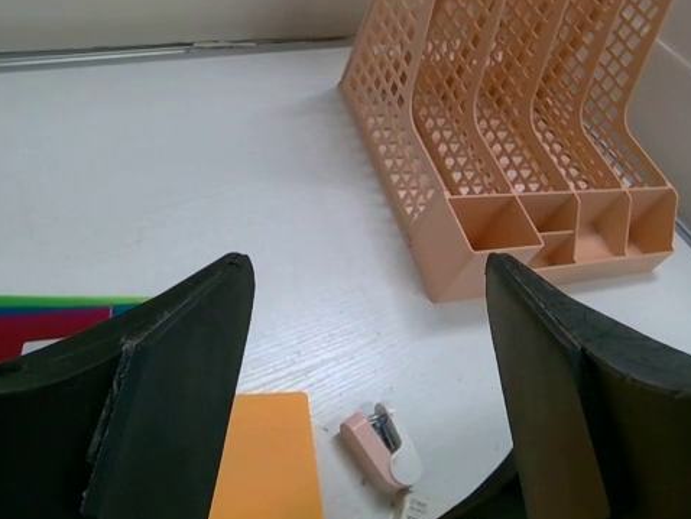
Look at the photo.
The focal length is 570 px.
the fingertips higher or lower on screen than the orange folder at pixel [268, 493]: higher
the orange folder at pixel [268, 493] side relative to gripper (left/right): left
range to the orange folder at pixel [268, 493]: 0.357m
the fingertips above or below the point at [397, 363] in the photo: above
